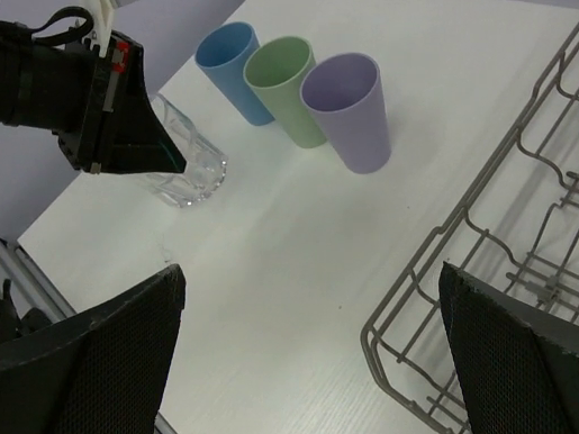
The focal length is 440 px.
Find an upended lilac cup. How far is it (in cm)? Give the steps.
Location: (341, 92)
Opposite edges: (336, 56), (353, 171)
Apparent span = sqrt((353 - 336)^2 + (171 - 56)^2) = 116 px
Real span: about 13.6 cm
Distance = focal length * real span / apparent span = 440 * 13.6 / 116 = 51.6 cm
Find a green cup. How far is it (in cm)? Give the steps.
Location: (276, 70)
Opposite edges: (275, 39), (288, 134)
Apparent span = sqrt((288 - 275)^2 + (134 - 39)^2) = 96 px
Real span: about 11.6 cm
Distance = focal length * real span / apparent span = 440 * 11.6 / 96 = 53.2 cm
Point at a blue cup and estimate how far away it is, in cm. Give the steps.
Location: (228, 44)
Opposite edges: (222, 26), (238, 111)
Apparent span = sqrt((238 - 222)^2 + (111 - 26)^2) = 86 px
Real span: about 11.5 cm
Distance = focal length * real span / apparent span = 440 * 11.5 / 86 = 58.8 cm
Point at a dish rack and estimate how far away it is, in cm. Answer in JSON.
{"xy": [562, 222], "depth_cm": 43.4}
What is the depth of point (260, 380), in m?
0.459
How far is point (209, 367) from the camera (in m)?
0.486
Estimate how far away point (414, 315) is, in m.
0.438
